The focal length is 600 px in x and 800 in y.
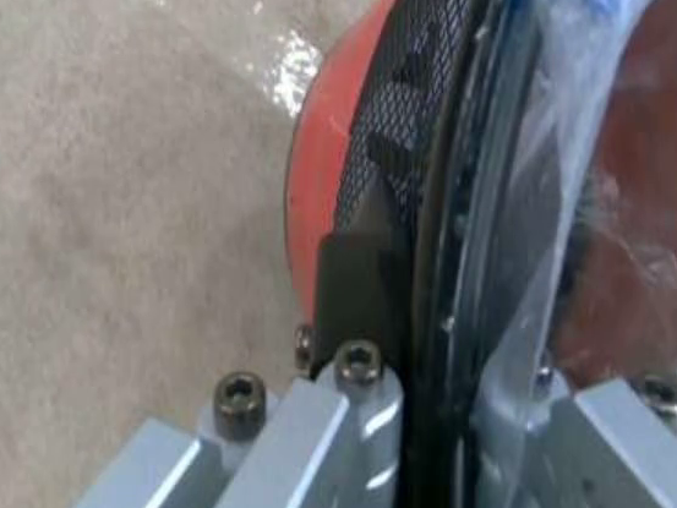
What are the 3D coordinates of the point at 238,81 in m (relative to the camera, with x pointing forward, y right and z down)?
(0.416, -0.071, -0.091)

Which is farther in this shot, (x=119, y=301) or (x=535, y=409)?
(x=119, y=301)

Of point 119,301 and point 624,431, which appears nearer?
point 624,431

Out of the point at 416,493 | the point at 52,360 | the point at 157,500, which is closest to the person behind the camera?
the point at 157,500

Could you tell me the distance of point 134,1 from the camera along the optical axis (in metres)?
0.410

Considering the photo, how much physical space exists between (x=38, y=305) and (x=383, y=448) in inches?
13.89

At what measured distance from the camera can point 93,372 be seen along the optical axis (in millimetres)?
389

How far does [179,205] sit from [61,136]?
0.085 meters

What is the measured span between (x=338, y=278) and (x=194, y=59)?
0.333 metres

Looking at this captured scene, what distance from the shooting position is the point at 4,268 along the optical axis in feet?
1.265

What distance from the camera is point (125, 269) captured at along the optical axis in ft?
1.296

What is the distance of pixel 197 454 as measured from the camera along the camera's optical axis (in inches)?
3.32

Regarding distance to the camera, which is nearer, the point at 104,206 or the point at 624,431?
the point at 624,431

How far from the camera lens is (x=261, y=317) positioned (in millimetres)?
406

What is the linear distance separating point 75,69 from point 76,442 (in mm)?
185

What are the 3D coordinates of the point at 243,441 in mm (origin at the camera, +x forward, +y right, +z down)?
(96, -15, 22)

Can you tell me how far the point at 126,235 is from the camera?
0.397m

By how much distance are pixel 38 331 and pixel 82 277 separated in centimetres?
3.7

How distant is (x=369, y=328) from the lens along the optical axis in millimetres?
106

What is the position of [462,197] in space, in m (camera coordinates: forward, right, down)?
(0.097, 0.020, -0.007)

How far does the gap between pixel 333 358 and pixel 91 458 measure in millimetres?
339

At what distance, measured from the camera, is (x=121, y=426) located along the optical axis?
0.391m

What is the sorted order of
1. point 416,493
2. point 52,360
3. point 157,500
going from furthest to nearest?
point 52,360
point 416,493
point 157,500
